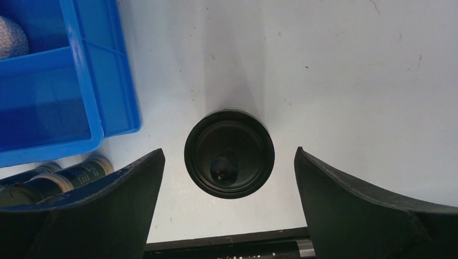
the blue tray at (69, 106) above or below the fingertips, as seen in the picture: above
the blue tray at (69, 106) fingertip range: 22.5 cm
